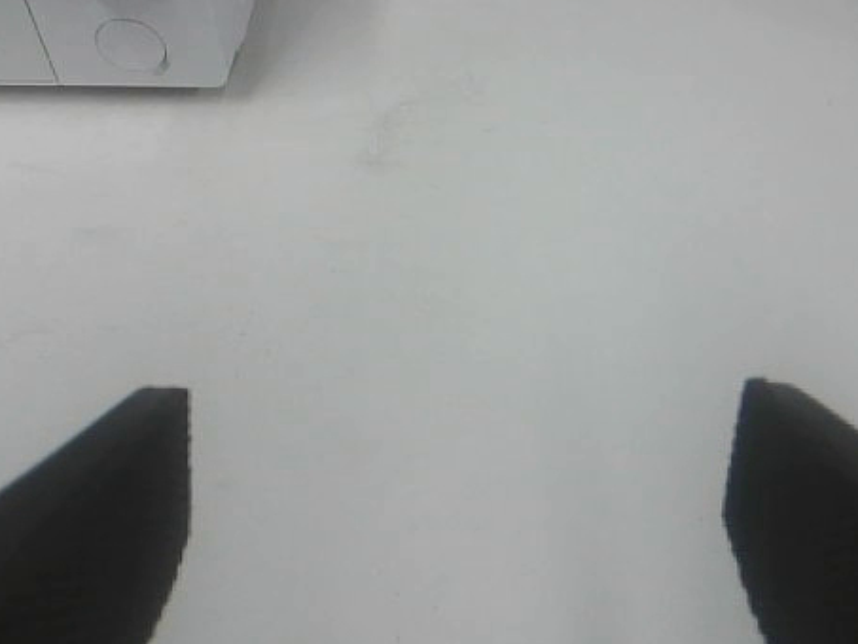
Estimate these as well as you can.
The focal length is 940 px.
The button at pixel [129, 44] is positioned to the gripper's left.
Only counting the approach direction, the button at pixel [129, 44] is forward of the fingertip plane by sixteen inches.
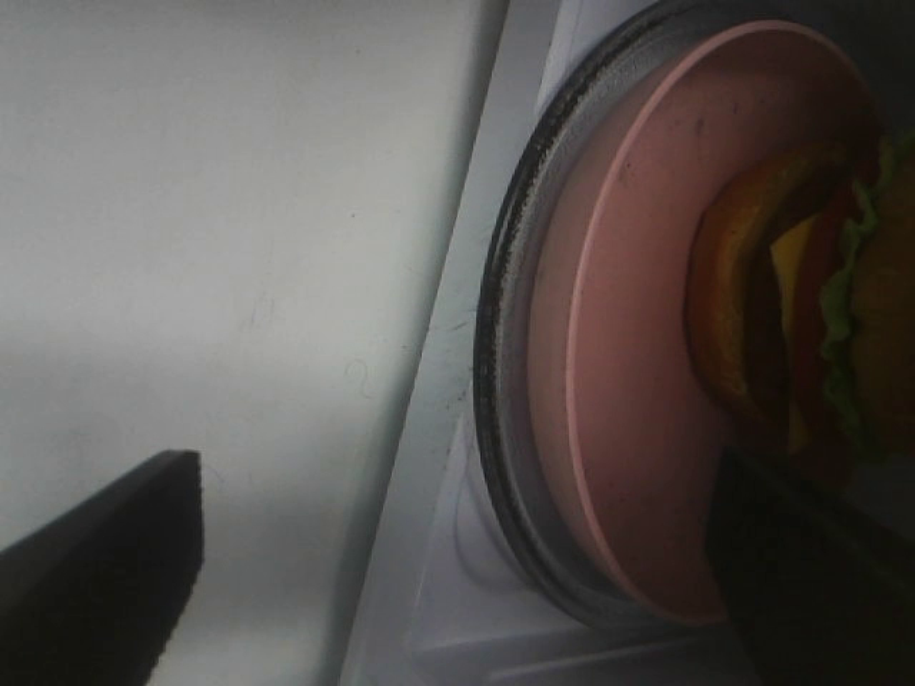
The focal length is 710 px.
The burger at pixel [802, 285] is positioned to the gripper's right.
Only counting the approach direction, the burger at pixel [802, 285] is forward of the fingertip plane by four inches.
